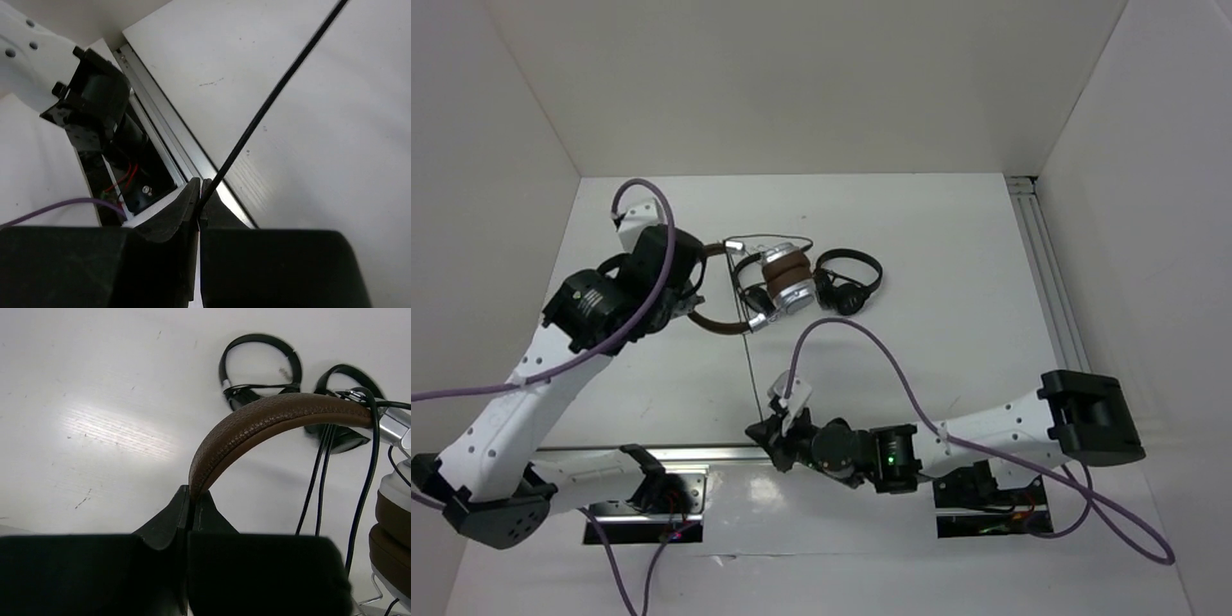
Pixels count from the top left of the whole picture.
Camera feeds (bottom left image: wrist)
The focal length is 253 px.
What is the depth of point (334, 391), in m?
0.477
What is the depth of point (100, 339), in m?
0.412
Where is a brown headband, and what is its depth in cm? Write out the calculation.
Position in the image: (257, 417)
Edges: (191, 463), (346, 400)
Apparent size = √((346 - 191)² + (463 - 400)²) = 167 px
Real size ≈ 7.6 cm
Distance from the camera = focal length · real size / apparent size = 253 · 7.6 / 167 = 11.5 cm
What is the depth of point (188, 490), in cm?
13.4
